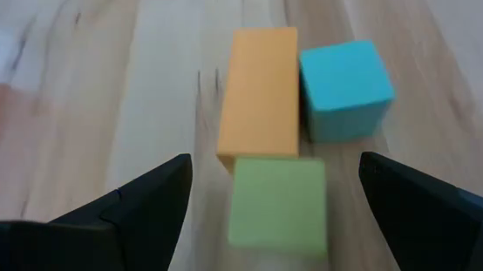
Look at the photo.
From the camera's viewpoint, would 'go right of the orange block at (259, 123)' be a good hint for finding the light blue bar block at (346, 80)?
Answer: Yes
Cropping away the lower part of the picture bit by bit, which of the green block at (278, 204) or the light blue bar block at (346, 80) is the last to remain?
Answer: The light blue bar block
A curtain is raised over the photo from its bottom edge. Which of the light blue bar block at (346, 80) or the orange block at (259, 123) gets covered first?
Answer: The orange block
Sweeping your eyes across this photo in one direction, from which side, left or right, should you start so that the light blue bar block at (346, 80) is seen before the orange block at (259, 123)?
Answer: Right
